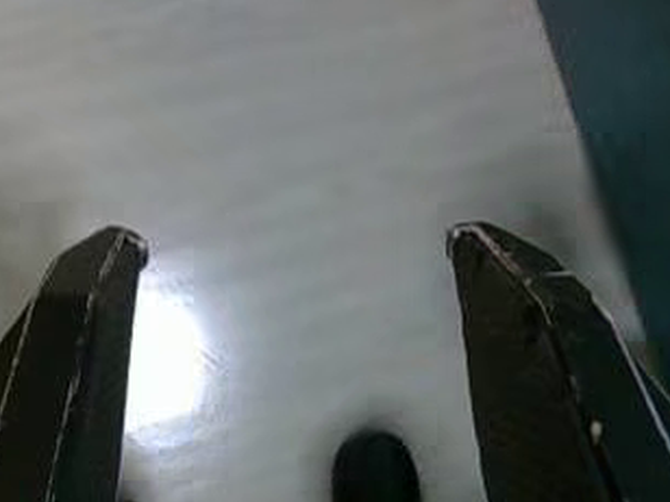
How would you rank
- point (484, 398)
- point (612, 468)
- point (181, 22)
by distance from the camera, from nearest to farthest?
point (612, 468)
point (484, 398)
point (181, 22)

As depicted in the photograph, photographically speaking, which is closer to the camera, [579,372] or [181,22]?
[579,372]

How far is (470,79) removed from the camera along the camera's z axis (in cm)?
73.7

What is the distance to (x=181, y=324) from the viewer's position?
676 mm

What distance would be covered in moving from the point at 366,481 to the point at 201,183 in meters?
0.259

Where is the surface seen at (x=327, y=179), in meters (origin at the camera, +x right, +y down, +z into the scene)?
(-0.007, -0.057, 0.696)

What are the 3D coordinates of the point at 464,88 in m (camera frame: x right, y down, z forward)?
(0.106, -0.135, 0.735)

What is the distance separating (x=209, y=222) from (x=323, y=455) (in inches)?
7.71

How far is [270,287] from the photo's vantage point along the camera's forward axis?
2.238 feet

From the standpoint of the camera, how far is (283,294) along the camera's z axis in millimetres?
684

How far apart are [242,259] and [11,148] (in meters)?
0.195

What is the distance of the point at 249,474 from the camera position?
682mm

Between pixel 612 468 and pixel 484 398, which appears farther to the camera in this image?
pixel 484 398

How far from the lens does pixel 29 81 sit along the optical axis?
0.648m

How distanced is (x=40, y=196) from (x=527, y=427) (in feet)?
2.013

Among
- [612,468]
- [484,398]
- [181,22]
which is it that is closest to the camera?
[612,468]

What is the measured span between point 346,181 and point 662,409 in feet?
2.048

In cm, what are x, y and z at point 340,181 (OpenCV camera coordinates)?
(0.3, -5.5, 69.9)

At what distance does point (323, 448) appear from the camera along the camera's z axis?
691mm

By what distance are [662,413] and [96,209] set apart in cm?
61.4

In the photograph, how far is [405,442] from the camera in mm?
706

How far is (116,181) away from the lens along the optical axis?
0.658m
